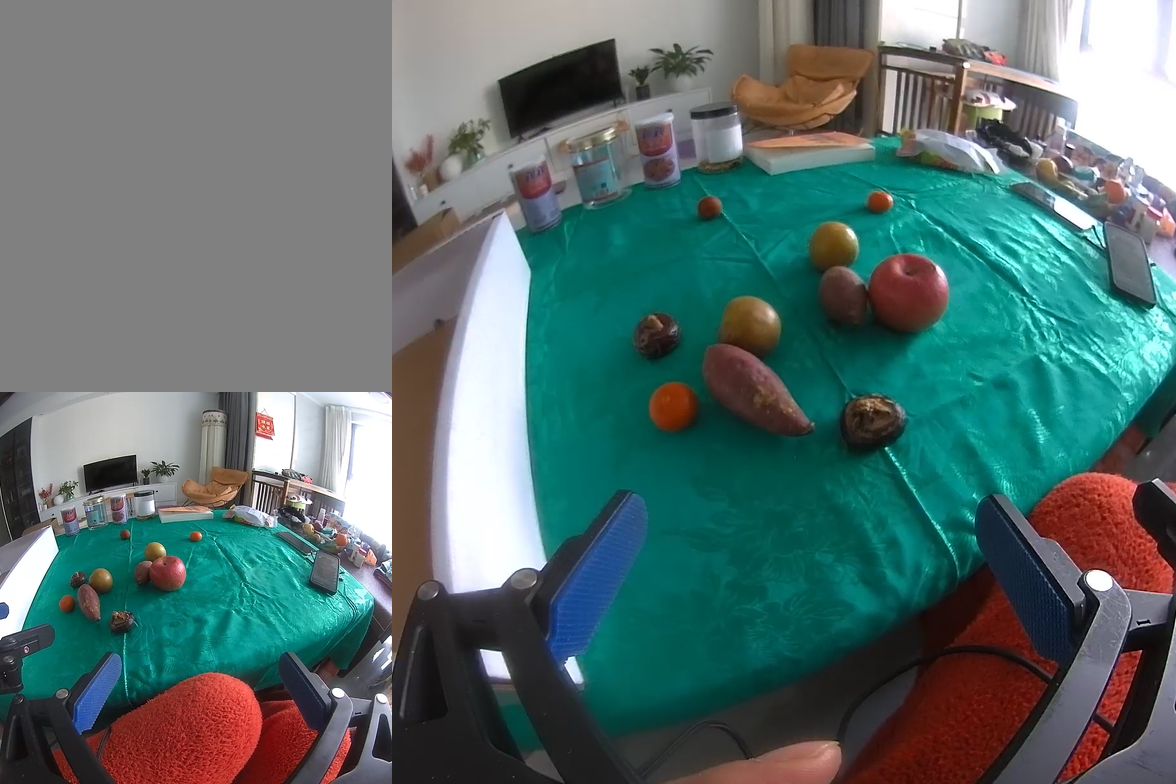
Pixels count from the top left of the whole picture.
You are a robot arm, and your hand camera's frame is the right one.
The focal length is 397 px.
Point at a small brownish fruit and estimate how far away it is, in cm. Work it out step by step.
Location: (843, 294)
Edges: (818, 295), (868, 295)
Apparent size = 868 - 818 = 50 px
Physical size ≈ 4.2 cm
Depth = focal length * physical size / apparent size = 397 * 4.2 / 50 = 33.3 cm
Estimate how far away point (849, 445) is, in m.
0.261
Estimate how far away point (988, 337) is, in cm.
33.0
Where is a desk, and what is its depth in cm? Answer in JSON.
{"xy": [1006, 353], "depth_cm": 31.8}
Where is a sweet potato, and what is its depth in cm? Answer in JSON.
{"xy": [752, 389], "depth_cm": 25.1}
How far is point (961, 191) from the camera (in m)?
0.557
